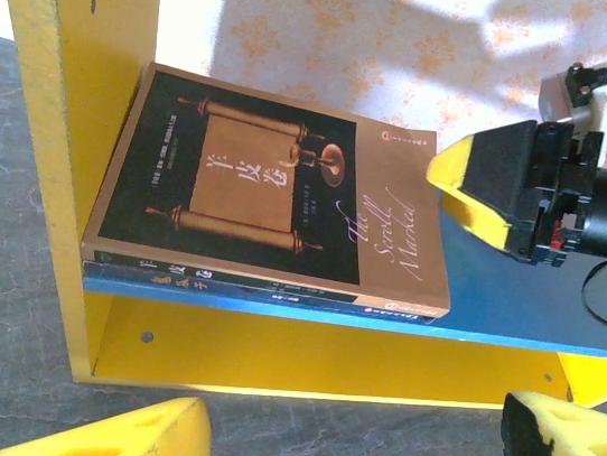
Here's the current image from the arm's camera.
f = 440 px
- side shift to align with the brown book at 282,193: Left 4.8 cm
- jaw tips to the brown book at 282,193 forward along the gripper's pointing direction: 19.3 cm
